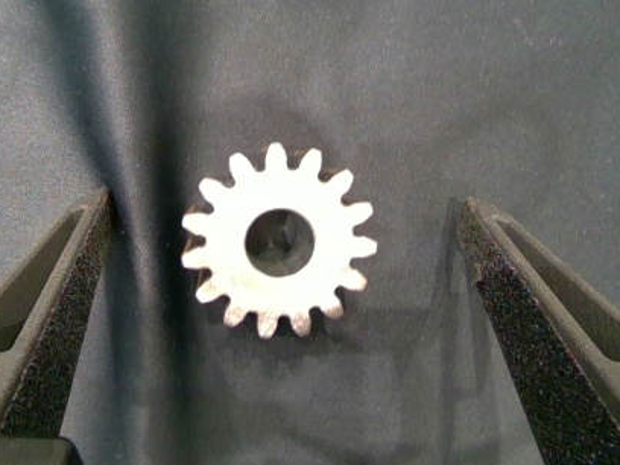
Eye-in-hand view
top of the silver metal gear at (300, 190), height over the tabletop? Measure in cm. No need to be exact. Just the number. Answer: 3
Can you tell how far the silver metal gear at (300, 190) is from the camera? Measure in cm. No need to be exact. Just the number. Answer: 10
